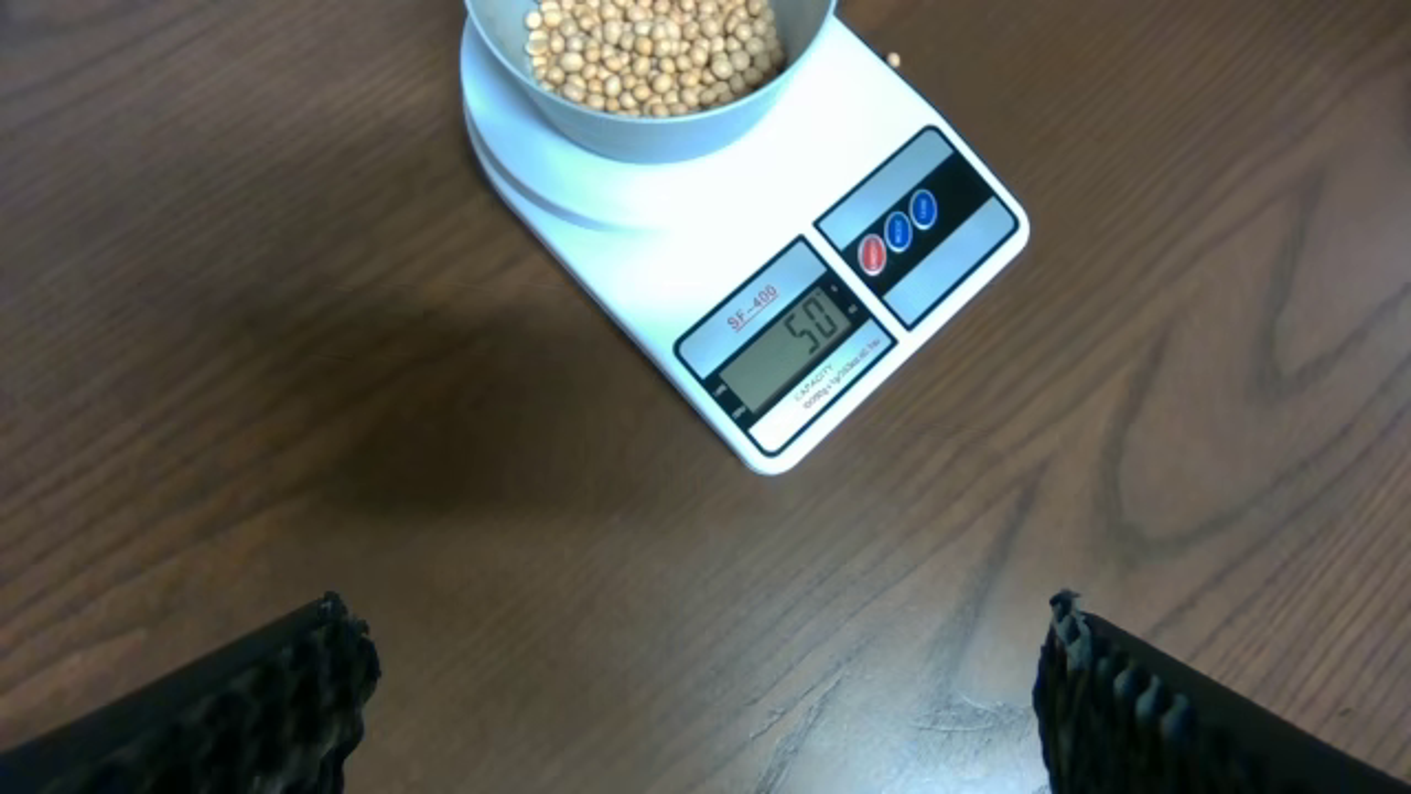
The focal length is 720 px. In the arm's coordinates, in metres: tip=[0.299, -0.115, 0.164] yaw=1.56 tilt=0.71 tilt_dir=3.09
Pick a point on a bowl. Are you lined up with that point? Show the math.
Bowl: at (660, 135)
Where the gripper would land if lowered straight down: (690, 608)
Error right in the picture ≈ -0.013 m
Error up in the picture ≈ 0.144 m
Picture right, in the arm's axes = (cos(yaw), sin(yaw)) = (cos(1.56), sin(1.56)) = (0.011, 1.000)
Picture up, in the arm's axes = (-sin(yaw), cos(yaw)) = (-1.000, 0.011)
Move = error right × picture right + error up × picture up = -0.013 × (0.011, 1.000) + 0.144 × (-1.000, 0.011) = (-0.144, -0.011) m
Target = tip + move = (0.299, -0.115) + (-0.144, -0.011) = (0.155, -0.126) m
Distance to move = √((-0.144)² + (-0.011)²) = 0.144 m
Lined up (within 0.02 m)? 0.144 ≥ 0.02, so no
